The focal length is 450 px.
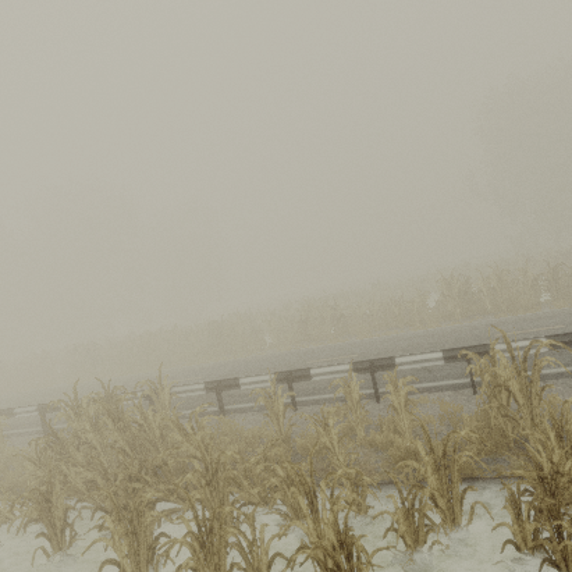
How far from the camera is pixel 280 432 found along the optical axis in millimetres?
8293

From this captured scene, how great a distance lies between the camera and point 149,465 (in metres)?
6.94

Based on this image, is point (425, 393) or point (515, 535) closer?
point (515, 535)

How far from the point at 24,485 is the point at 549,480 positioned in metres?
10.1

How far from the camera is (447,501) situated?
5285 mm

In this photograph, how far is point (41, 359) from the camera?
92.8 ft

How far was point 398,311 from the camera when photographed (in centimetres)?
1913

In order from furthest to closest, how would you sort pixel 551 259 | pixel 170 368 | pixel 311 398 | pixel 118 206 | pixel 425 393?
1. pixel 118 206
2. pixel 551 259
3. pixel 170 368
4. pixel 311 398
5. pixel 425 393

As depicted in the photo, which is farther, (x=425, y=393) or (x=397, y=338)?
(x=397, y=338)

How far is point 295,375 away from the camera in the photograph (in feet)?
35.0

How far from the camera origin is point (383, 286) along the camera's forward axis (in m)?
32.5

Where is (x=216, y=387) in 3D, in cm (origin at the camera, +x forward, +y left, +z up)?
(1121, 172, -255)

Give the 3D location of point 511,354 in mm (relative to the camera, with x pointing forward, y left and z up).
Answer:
(5941, -3075, -936)

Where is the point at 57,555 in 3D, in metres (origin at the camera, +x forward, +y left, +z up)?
(6.91, 3.44, -4.10)

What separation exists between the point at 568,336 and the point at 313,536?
665 centimetres

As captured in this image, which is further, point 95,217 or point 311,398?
point 95,217

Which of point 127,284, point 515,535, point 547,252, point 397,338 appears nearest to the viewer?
point 515,535
